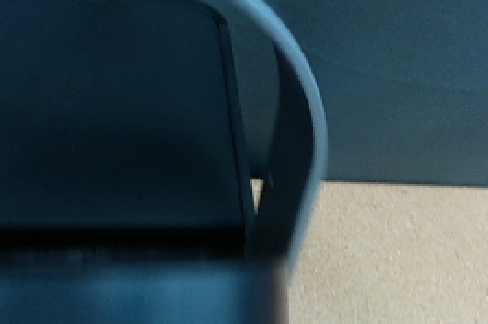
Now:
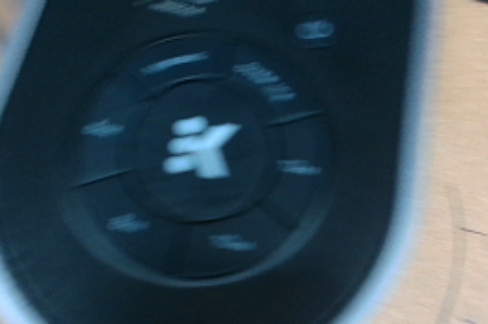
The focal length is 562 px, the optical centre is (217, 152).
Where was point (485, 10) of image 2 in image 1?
[337, 188]
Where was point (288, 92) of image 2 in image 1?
out of view
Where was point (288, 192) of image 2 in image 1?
out of view
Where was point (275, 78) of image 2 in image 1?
out of view
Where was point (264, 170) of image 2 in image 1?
out of view
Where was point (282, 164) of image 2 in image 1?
out of view
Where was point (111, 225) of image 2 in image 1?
out of view
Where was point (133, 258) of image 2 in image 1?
out of view
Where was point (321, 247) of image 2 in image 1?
out of view
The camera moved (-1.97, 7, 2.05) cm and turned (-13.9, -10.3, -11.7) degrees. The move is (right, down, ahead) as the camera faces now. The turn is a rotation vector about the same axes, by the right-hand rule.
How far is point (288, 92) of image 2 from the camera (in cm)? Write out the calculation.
In image 1: out of view, so can't triangulate
Depth by eye ≈ 15.4 cm
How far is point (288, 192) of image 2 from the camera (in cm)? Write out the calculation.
In image 1: out of view, so can't triangulate
Depth by eye ≈ 14.5 cm
